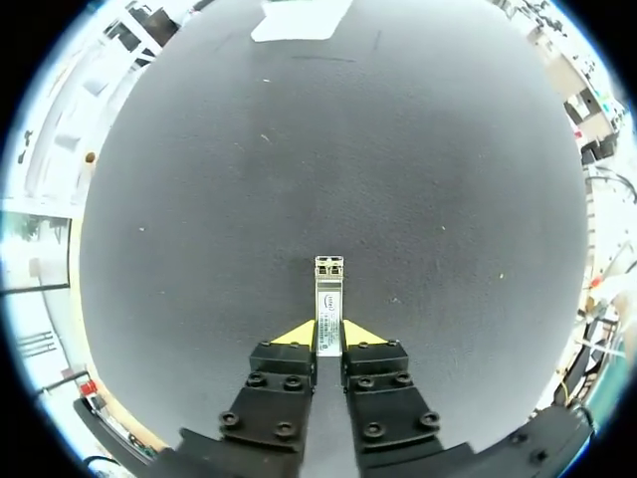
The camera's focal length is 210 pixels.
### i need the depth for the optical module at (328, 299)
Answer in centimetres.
~10.9 cm.

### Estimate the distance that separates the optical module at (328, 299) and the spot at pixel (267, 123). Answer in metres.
~0.119 m.

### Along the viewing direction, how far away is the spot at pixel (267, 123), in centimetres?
~12.1 cm.

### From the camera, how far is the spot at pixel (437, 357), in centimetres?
~11.1 cm.

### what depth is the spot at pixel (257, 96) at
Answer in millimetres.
~122 mm.

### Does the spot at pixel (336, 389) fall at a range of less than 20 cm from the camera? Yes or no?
Yes.

